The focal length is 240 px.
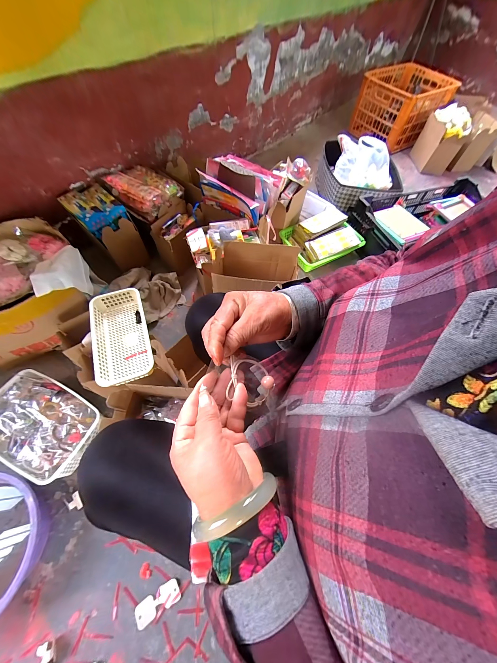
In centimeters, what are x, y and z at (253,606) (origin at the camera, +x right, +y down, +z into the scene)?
(0.3, 17.7, 15.3)

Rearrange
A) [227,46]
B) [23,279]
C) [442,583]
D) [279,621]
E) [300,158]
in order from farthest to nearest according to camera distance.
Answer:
[227,46] → [300,158] → [23,279] → [279,621] → [442,583]

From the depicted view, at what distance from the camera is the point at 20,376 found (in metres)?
0.67

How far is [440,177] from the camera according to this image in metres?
1.48

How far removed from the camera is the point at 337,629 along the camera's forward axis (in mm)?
142

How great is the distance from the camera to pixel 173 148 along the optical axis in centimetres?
111.3

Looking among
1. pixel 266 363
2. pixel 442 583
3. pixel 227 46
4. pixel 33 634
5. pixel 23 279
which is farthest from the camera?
pixel 227 46

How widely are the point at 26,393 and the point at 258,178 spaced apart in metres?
0.94

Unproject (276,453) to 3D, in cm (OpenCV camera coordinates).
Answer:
(2.9, 12.5, 24.4)

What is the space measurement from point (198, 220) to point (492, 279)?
0.93 metres

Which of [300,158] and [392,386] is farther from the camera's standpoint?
[300,158]

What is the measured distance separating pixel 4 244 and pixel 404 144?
2.19 m

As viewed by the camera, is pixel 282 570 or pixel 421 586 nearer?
pixel 421 586

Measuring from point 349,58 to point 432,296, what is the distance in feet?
7.70

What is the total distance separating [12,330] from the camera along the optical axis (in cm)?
64.2

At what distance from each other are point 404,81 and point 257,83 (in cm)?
119.3

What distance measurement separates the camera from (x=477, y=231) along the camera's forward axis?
190 millimetres

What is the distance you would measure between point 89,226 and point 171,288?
0.32 metres

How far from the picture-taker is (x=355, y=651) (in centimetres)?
12.9

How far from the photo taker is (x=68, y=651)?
1.623ft

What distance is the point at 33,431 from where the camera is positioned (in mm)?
605

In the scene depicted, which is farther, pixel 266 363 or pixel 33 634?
pixel 33 634

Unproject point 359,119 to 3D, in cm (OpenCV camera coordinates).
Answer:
(74.9, -143.3, 160.9)
